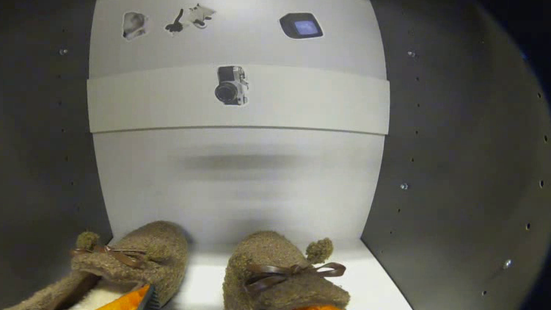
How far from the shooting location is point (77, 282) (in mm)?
93

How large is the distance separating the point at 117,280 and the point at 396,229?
0.26 metres

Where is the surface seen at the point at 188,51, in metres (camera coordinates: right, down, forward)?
(-0.079, -0.125, 0.214)

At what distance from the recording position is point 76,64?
0.17 meters

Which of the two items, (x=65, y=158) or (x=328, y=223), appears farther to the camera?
(x=328, y=223)

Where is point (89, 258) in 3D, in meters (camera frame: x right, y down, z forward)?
(-0.121, 0.078, 0.110)

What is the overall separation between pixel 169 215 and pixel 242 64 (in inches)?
8.03

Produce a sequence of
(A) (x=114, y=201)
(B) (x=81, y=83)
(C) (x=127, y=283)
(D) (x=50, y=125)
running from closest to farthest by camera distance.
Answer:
(C) (x=127, y=283), (D) (x=50, y=125), (B) (x=81, y=83), (A) (x=114, y=201)

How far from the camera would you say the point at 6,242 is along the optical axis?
0.236ft

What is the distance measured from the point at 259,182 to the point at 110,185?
169 millimetres

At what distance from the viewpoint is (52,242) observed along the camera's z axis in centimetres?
12.4

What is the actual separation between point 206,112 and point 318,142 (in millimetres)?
118

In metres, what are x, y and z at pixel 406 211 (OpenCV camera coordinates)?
(0.138, 0.057, 0.212)

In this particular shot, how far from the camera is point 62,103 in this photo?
15.5cm

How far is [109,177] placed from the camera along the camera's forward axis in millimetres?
220

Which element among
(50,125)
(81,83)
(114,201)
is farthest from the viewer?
(114,201)

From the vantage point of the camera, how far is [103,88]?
7.88 inches

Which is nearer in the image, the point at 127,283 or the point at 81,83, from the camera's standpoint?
the point at 127,283

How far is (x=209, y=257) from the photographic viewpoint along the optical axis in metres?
0.24

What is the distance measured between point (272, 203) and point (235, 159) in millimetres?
68

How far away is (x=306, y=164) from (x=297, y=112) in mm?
62

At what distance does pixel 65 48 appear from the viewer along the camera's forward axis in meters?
0.15

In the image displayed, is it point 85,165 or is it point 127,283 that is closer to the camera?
point 127,283
